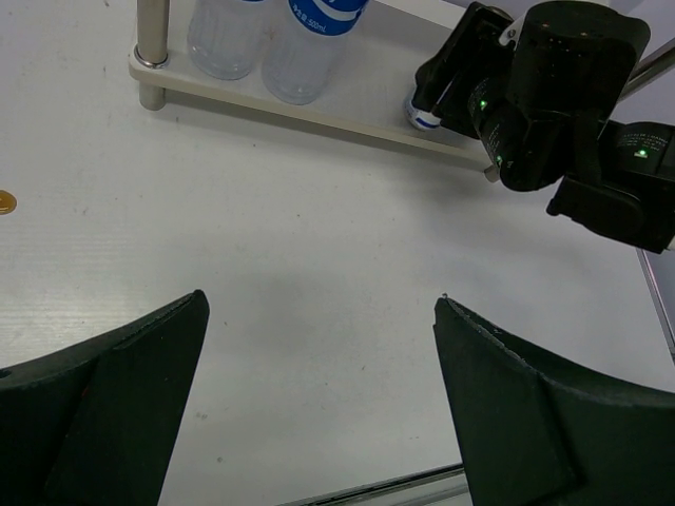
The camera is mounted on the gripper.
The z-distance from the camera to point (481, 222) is 57.2 centimetres.
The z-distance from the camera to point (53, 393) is 6.9 centimetres.
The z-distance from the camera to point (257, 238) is 43.7 centimetres.
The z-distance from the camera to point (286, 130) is 49.2 centimetres.
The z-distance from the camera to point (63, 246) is 36.3 centimetres.
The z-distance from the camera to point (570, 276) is 60.9 centimetres.
